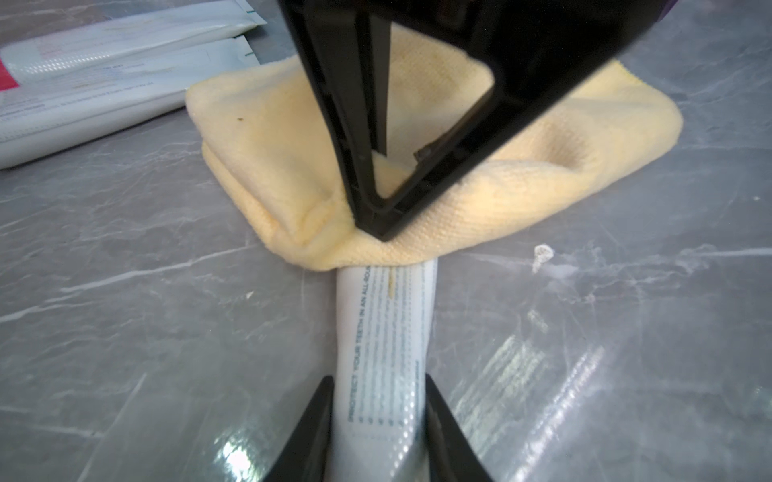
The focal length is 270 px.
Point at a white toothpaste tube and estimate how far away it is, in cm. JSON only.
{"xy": [57, 113], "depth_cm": 13.8}
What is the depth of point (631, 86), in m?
0.134
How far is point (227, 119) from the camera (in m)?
0.112
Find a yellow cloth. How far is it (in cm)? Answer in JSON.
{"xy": [612, 126], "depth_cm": 11.0}
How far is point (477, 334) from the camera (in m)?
0.105
